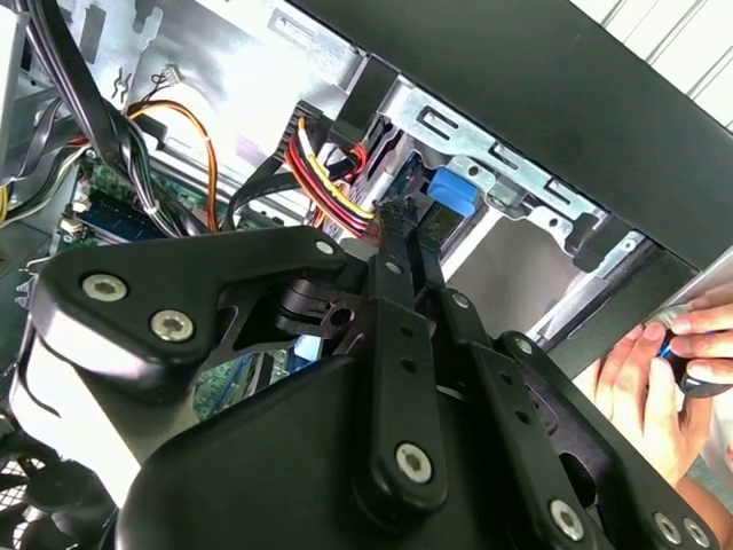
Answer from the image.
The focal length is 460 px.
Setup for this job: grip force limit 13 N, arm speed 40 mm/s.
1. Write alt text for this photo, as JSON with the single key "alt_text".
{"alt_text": "A black robotic gripper reaching into an open computer with colourful wires and green circuit boards, with a person's hands at the right edge."}
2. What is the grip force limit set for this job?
The grip force limit is 13 N.
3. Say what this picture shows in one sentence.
A black gripper reaches into the metal inside of an opened computer, among bundles of wires, while someone's hands hold a small dark object at the right.
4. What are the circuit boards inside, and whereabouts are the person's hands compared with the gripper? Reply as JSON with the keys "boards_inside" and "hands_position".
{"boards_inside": "an open computer case", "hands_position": "to the right of the gripper"}
5. What's the depth of the point at (x=528, y=472) in this frame, in cm? A rough figure will do.
7 cm.
6. Say the depth of the point at (x=450, y=202). Answer in cm. A rough figure will do.
It's about 15 cm away.
